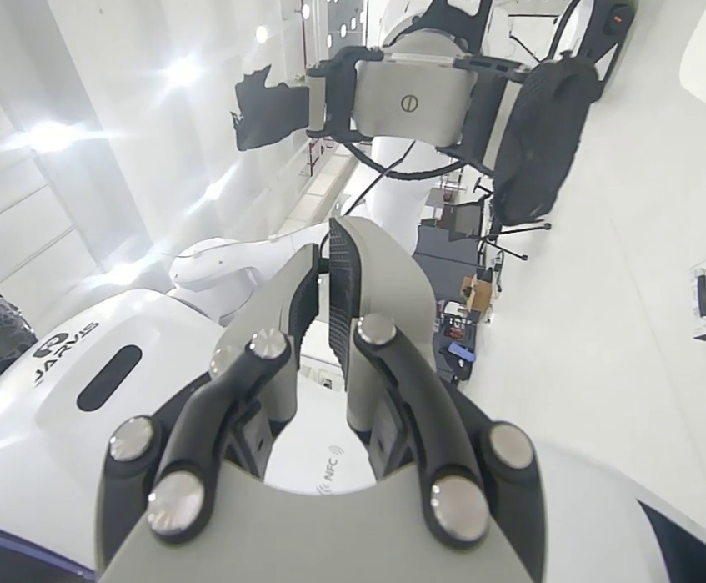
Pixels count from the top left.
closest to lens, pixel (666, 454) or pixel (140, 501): pixel (140, 501)
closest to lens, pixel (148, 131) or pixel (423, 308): pixel (423, 308)
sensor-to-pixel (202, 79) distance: 4.81 meters
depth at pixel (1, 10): 2.77 meters
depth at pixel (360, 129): 0.20 meters
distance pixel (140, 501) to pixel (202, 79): 6.07 meters
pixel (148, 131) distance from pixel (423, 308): 5.40 meters
